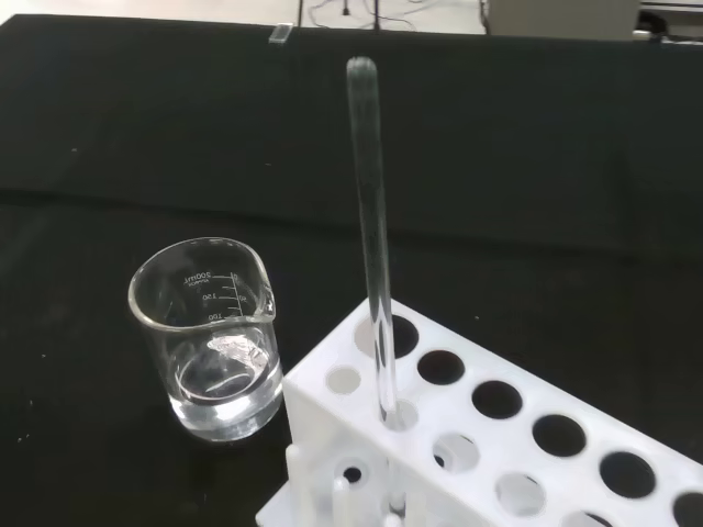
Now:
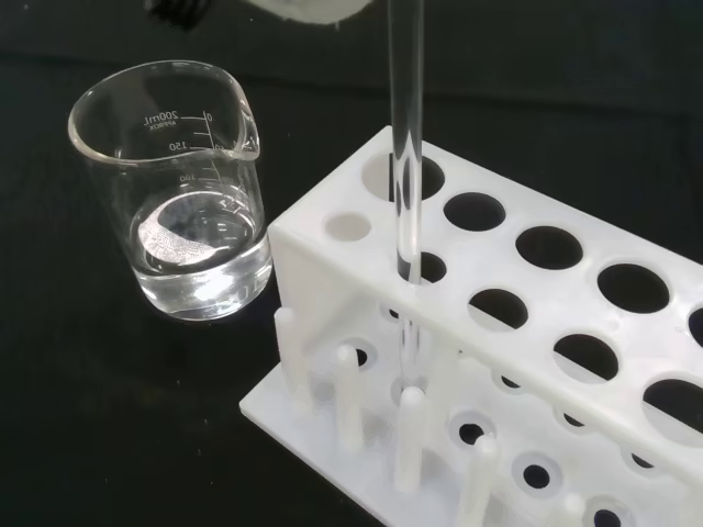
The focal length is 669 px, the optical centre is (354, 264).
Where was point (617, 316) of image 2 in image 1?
[545, 459]
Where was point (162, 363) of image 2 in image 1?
[191, 479]
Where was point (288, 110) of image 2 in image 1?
[299, 247]
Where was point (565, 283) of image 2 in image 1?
[507, 430]
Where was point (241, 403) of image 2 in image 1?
[256, 516]
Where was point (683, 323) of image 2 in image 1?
[595, 466]
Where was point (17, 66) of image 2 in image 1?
[69, 206]
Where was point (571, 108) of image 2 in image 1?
[538, 247]
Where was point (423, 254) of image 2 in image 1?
[399, 402]
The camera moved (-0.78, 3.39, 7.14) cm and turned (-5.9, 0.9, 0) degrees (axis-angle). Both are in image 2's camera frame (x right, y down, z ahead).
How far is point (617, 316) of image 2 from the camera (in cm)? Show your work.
In image 1: (545, 459)
Lens distortion: small
Corrected for the turn = (545, 459) rotated by (5.9, -0.9, 0) degrees = (529, 386)
Parallax in x = 529 - 617 = -88 px
Pixels from centre = 529 - 354 = 175 px
Depth = (focal length · move right - pixels from centre · move ahead) / parallax = (669 · (-0.78) - 175 · 7.14) / (-88) = (-521.82 - 1249.5) / (-88) = -1771.32 / (-88) = 20.1 cm
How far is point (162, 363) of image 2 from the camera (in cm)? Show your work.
In image 1: (191, 479)
Lens distortion: small
Corrected for the turn = (191, 479) rotated by (5.9, -0.9, 0) degrees = (184, 406)
Parallax in y = 406 - 363 = 43 px
Pixels from centre = 406 - 264 = 142 px
Depth = (focal length · move down - pixels from centre · move ahead) / parallax = (669 · 3.39 - 142 · 7.14) / 43 = (2267.91 - 1013.88) / 43 = 1254.03 / 43 = 29.2 cm
